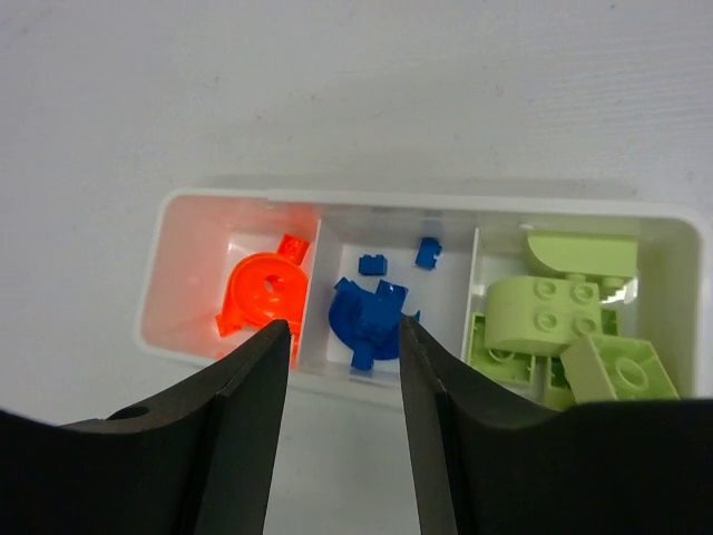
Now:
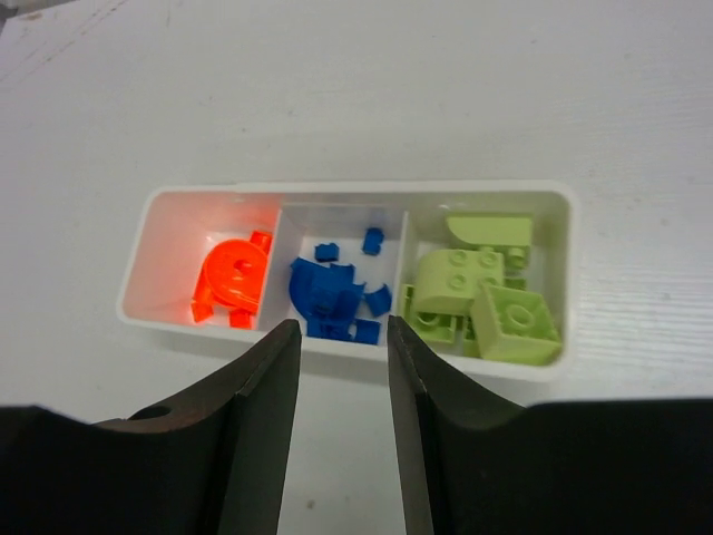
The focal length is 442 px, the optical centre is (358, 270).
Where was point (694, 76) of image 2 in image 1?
out of view
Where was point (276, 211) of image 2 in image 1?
[315, 220]
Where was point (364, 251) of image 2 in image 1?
[418, 265]
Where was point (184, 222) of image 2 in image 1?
[204, 227]
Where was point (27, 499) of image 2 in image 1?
on the gripper
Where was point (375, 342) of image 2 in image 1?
hidden
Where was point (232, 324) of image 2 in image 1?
hidden
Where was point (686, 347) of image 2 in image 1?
out of view
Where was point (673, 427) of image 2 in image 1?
on the gripper
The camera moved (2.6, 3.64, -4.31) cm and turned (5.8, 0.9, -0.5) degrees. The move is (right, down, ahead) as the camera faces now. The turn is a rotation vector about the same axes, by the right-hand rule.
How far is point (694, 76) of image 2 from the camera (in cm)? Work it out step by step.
In image 1: out of view, so can't triangulate
Depth ≈ 27.0 cm
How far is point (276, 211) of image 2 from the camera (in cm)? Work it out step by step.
In image 1: (315, 220)
Lens distortion: small
Without the rotation = (315, 220) rotated by (-5.8, -0.9, 0.5) degrees = (309, 265)
Disparity in y = 265 - 211 = 54 px
Pixels from centre = 265 - 270 = -5 px
Depth = (focal length · move down - pixels from centre · move ahead) / disparity = (442 · 3.64 - (-5) · (-4.31)) / 54 = (1608.88 - 21.55) / 54 = 1587.33 / 54 = 29.4 cm
